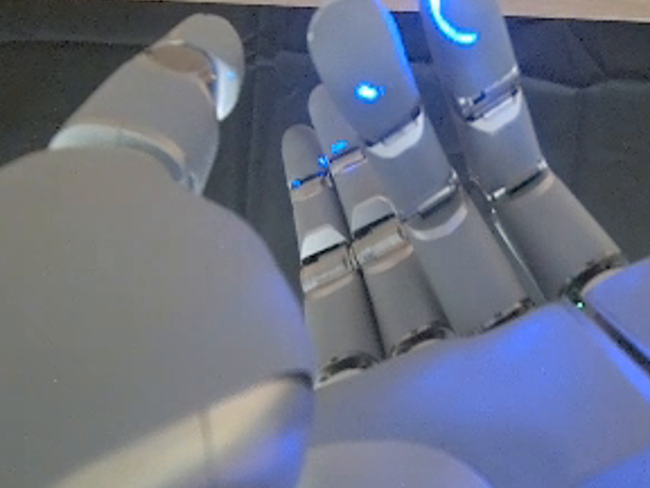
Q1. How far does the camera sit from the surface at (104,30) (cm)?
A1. 66.2 centimetres.

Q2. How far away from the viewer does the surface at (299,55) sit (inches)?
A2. 24.6 inches or so.

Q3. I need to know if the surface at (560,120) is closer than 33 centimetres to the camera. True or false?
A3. False

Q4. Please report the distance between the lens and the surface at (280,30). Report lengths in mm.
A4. About 624 millimetres.

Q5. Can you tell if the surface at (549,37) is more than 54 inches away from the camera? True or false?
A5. False

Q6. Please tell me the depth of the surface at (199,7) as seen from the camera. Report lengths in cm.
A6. Somewhere near 63.6 centimetres.

